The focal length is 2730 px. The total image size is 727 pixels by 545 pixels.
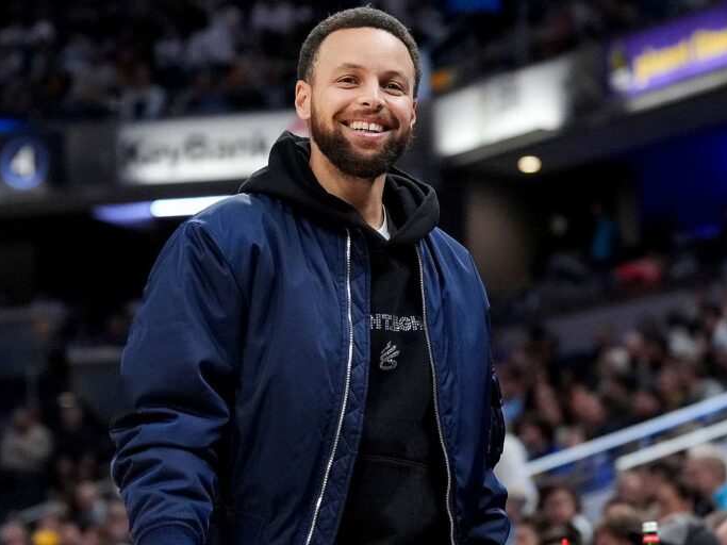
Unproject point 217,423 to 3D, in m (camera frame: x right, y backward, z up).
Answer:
(-0.22, -4.20, -0.23)

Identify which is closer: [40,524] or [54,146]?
[40,524]

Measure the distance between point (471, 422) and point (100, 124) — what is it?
27.5 m

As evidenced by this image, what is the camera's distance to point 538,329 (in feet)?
88.9

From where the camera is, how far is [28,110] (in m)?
32.9

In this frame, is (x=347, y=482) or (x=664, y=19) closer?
(x=347, y=482)

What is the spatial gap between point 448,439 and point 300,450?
1.19ft

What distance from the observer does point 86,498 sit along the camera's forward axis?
22.7m

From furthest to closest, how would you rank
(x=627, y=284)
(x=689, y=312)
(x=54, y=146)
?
1. (x=54, y=146)
2. (x=627, y=284)
3. (x=689, y=312)

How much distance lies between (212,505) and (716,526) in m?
5.25

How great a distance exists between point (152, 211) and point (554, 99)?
907 centimetres

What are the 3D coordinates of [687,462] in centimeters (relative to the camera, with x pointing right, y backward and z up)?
(148, -1249, -87)

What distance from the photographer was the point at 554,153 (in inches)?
1170

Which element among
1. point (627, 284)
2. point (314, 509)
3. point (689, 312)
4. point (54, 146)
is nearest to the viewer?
point (314, 509)

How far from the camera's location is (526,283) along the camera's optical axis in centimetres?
3133

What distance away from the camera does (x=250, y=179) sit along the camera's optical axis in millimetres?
4689

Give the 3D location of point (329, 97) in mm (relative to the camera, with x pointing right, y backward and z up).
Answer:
(-57, -4596, 295)

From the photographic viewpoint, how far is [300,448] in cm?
423

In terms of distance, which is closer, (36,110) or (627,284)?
(627,284)

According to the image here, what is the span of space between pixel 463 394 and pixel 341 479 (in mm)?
450

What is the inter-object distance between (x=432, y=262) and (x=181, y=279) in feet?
2.15

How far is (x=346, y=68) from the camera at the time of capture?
460cm

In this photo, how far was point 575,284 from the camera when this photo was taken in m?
28.9
